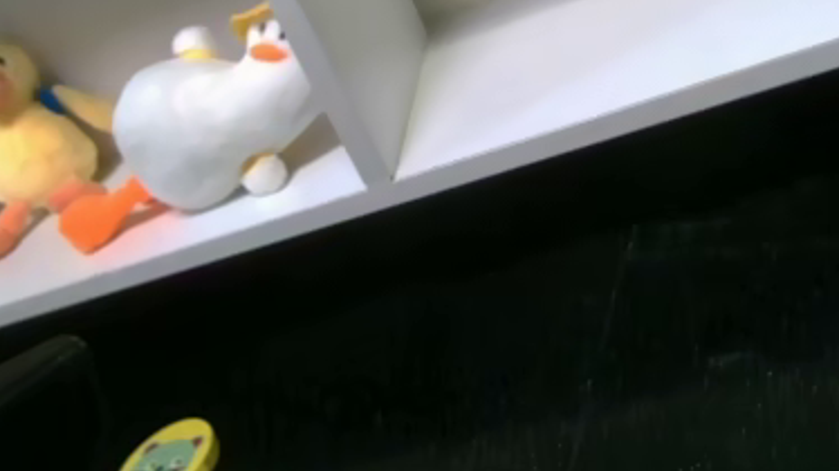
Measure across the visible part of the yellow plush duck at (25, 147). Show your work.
Physical size ≈ 11.2 cm
Opposite edges: (20, 241), (30, 59)
Size in pixels = sqrt((30 - 20)^2 + (241 - 59)^2) = 182 px
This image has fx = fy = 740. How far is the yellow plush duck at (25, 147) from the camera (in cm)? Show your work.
Distance from the camera = focal length * physical size / size in pixels = 740 * 11.2 / 182 = 45.5 cm
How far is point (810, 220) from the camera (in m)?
0.326
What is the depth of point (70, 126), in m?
0.465
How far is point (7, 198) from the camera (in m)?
0.449
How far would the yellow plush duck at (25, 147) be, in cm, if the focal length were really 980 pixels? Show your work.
Distance from the camera = focal length * physical size / size in pixels = 980 * 11.2 / 182 = 60.3 cm
